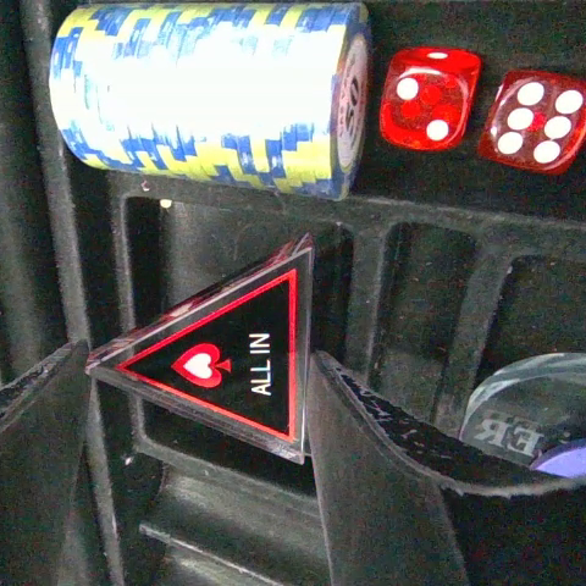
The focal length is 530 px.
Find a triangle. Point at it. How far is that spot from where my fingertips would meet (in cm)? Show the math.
Where the fingertips would meet: at (201, 358), depth ≈ 14.9 cm
Triangle: at (215, 360), depth ≈ 14.2 cm
Ahead = object depth - fingertip depth = 14.2 - 14.9 = -0.7 cm
Right of the fingertips ≈ 0.4 cm
Down from the fingertips ≈ 0.0 cm
Total distance = √(ahead² + right² + down²) = √((-0.7)² + 0.4² + 0.0²) = 0.8 cm
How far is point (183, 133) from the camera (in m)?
0.113
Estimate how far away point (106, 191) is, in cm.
15.2
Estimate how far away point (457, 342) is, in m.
0.136
